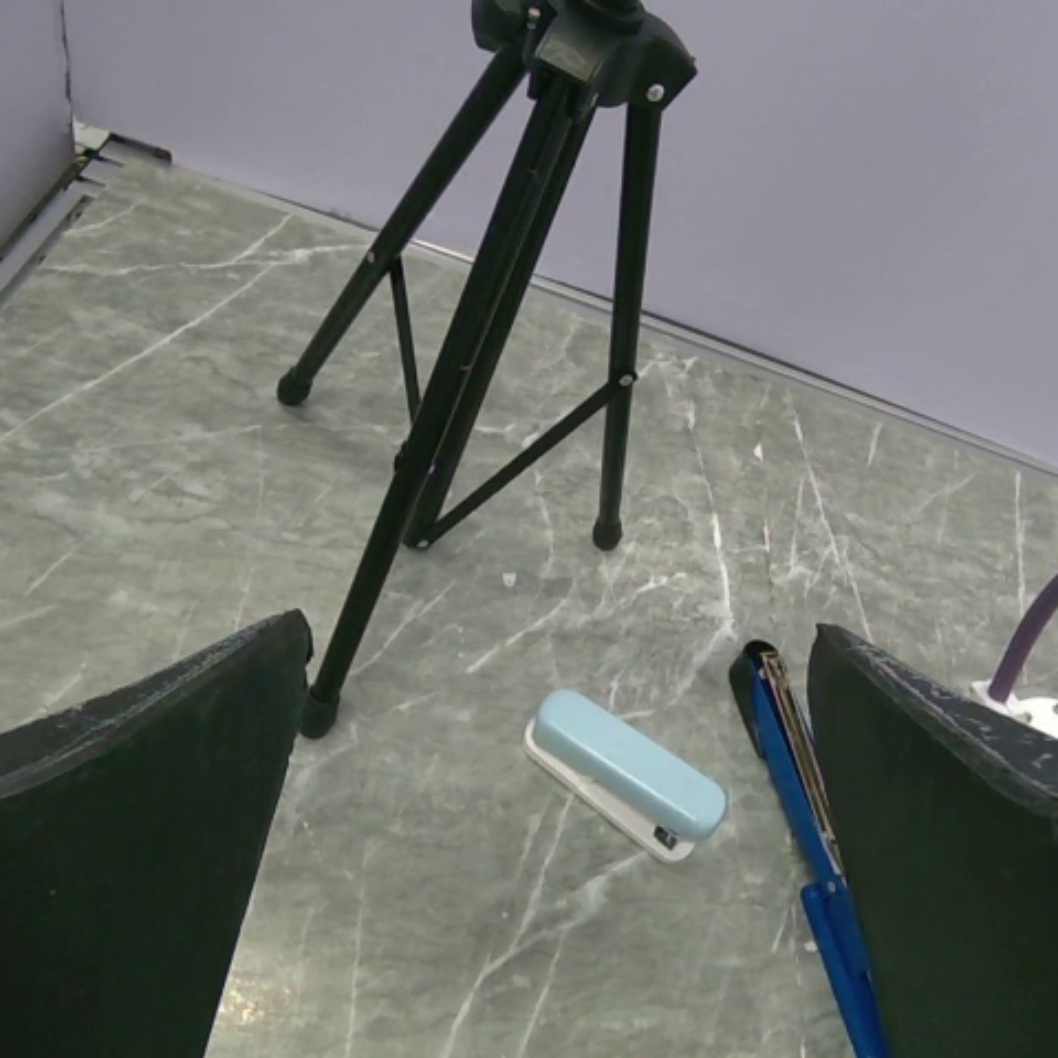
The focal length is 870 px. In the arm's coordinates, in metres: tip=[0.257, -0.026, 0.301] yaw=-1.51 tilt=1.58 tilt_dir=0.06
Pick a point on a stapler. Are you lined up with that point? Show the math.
Stapler: at (624, 776)
Going straight down, the gripper lands at: (321, 989)
Gap right in the image ≈ 0.119 m
Gap up in the image ≈ 0.097 m
Image right, in the arm's axes = (cos(yaw), sin(yaw)) = (cos(-1.51), sin(-1.51)) = (0.061, -0.998)
Image up, in the arm's axes = (-sin(yaw), cos(yaw)) = (0.998, 0.061)
Move = gap right × image right + gap up × image up = 0.119 × (0.061, -0.998) + 0.097 × (0.998, 0.061) = (0.104, -0.113) m
Target = tip + move = (0.257, -0.026) + (0.104, -0.113) = (0.361, -0.139) m
Distance to move = √(0.104² + (-0.113)²) = 0.154 m
Lined up (within 0.02 m)? 0.154 ≥ 0.02, so no
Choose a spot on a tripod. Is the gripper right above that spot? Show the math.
Tripod: at (589, 54)
Going straight down, the gripper lands at: (321, 989)
Gap right in the image ≈ -0.005 m (as if seen from straight overhead; perspective puts the point's pixel right of the landing spot)
Gap up in the image ≈ 0.202 m
Image right, in the arm's axes = (cos(yaw), sin(yaw)) = (cos(-1.51), sin(-1.51)) = (0.061, -0.998)
Image up, in the arm's axes = (-sin(yaw), cos(yaw)) = (0.998, 0.061)
Move = gap right × image right + gap up × image up = -0.005 × (0.061, -0.998) + 0.202 × (0.998, 0.061) = (0.201, 0.017) m
Target = tip + move = (0.257, -0.026) + (0.201, 0.017) = (0.458, -0.009) m
Distance to move = √(0.201² + 0.017²) = 0.202 m
Lined up (within 0.02 m)? 0.202 ≥ 0.02, so no
